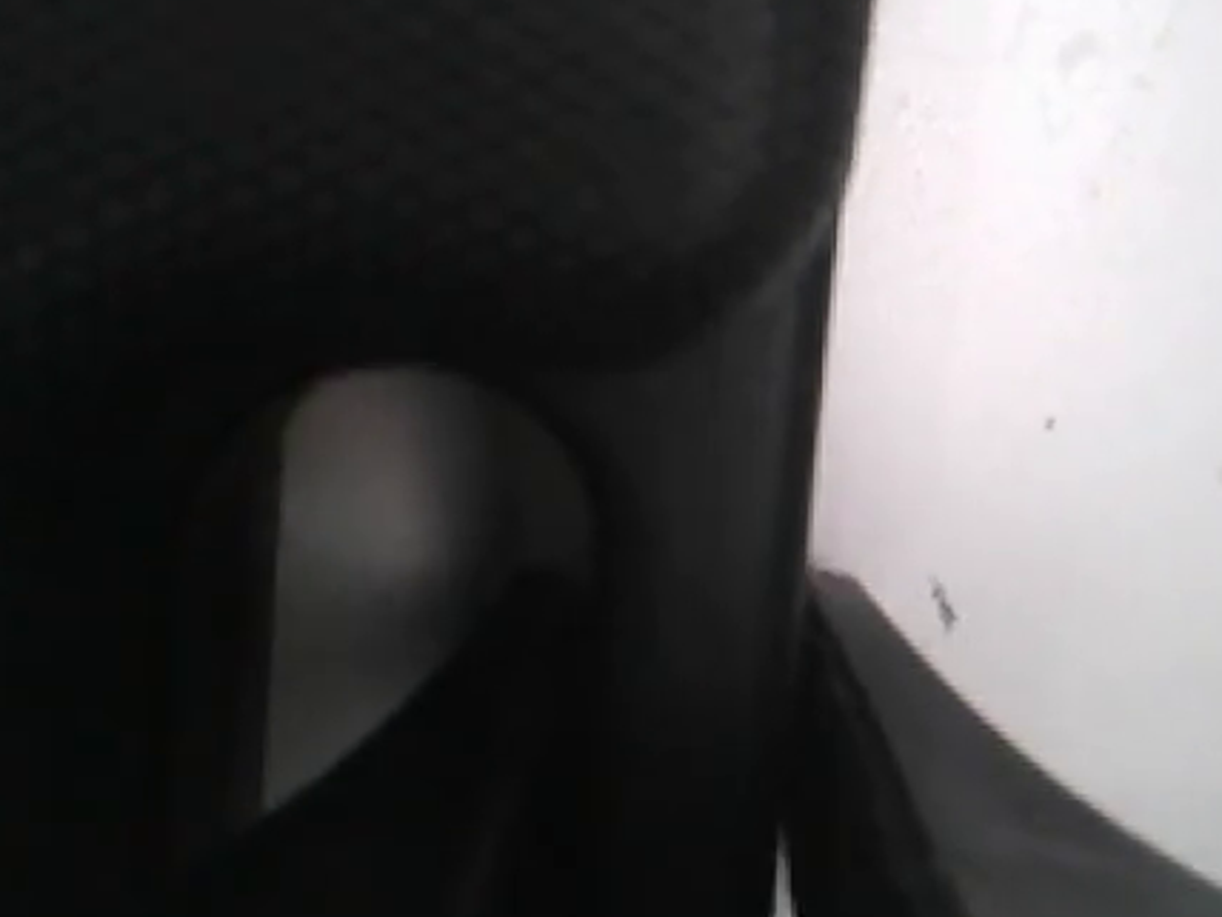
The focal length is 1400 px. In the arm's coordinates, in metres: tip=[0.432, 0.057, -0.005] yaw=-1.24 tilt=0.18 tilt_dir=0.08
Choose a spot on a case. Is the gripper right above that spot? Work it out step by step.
Case: at (326, 69)
Going straight down, the gripper lands at: (683, 749)
Error right in the image ≈ -0.021 m
Error up in the image ≈ 0.056 m
Image right, in the arm's axes = (cos(yaw), sin(yaw)) = (cos(-1.24), sin(-1.24)) = (0.325, -0.946)
Image up, in the arm's axes = (-sin(yaw), cos(yaw)) = (0.946, 0.325)
Move = error right · image right + error up · image up = -0.021 · (0.325, -0.946) + 0.056 · (0.946, 0.325) = (0.046, 0.038) m
Target = tip + move = (0.432, 0.057) + (0.046, 0.038) = (0.478, 0.095) m
Length of the move = √(0.046² + 0.038²) = 0.060 m
Lined up (within 0.02 m)? 0.060 ≥ 0.02, so no
